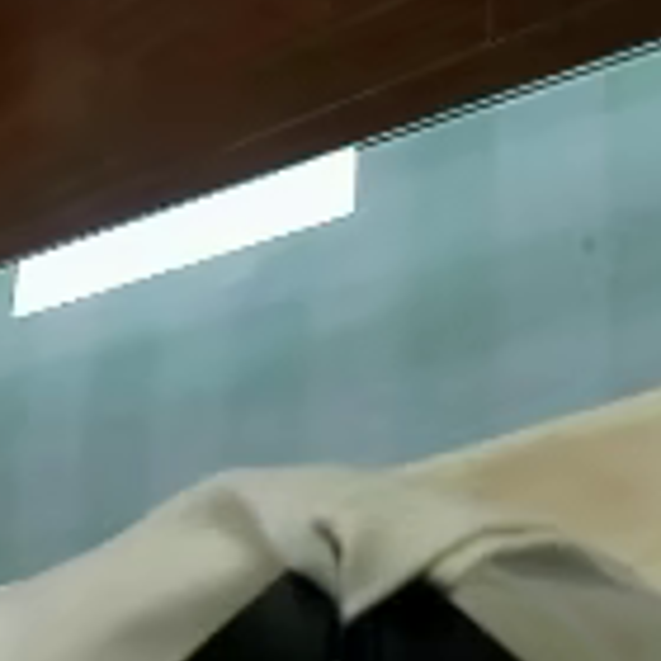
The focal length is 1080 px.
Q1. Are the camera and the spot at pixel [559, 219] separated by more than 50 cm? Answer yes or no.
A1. no

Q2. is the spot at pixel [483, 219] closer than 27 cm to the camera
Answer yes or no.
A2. no

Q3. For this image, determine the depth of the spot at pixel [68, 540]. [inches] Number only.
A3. 17.8

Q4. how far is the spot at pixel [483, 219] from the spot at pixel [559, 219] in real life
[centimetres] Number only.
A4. 2.9

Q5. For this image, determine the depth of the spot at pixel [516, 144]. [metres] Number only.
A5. 0.388

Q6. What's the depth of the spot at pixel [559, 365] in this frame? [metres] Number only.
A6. 0.349

